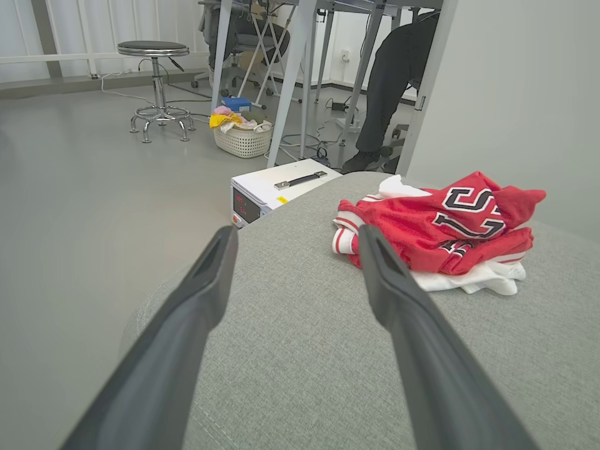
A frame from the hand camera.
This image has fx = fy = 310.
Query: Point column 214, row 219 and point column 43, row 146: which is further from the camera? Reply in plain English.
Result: Probably point column 43, row 146.
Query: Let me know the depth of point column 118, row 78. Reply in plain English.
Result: It's about 238 centimeters away.
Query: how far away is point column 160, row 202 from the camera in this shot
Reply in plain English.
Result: About 112 centimeters from the camera.
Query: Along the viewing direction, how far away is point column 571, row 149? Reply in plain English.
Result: That's 59 centimeters.
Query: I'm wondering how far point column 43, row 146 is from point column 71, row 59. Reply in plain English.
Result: 106 centimeters or so.
